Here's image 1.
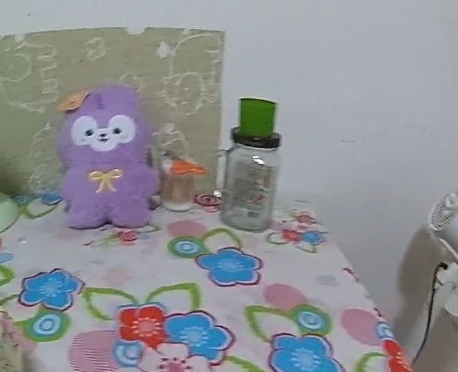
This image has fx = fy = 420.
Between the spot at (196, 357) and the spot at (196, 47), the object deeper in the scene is the spot at (196, 47).
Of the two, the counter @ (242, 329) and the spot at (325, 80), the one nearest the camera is the counter @ (242, 329).
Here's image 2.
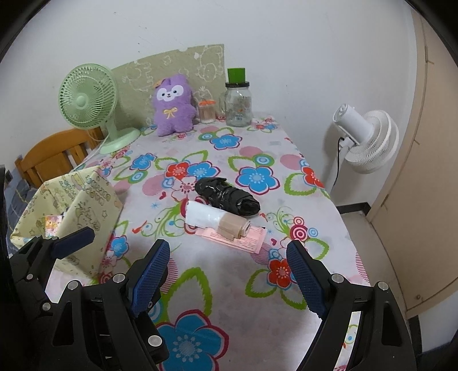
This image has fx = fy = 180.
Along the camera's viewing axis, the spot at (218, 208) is 26.2 cm out.
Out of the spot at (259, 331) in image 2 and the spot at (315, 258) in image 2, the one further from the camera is the spot at (315, 258) in image 2.
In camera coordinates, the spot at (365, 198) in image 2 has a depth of 101.1 cm.
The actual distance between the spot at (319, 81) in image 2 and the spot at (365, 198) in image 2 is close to 94.3 cm.
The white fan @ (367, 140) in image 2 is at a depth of 47.7 cm.
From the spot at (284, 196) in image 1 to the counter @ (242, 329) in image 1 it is 39.3 cm.
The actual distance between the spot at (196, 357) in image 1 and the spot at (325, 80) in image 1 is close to 53.3 cm.
